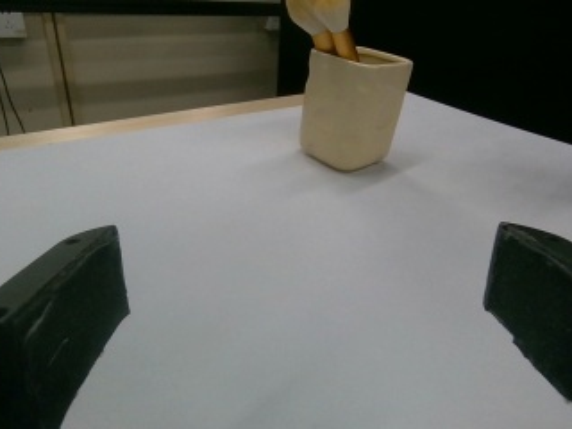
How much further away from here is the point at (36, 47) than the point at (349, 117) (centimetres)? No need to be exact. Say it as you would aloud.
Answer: Eighty-three centimetres
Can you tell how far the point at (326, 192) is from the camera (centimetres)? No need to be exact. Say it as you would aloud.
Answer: Thirty-seven centimetres
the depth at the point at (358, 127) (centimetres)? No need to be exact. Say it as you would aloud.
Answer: Thirty-seven centimetres
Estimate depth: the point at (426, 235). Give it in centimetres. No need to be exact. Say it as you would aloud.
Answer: Thirty-three centimetres
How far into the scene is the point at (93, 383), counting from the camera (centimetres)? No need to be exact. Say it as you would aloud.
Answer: Eighteen centimetres
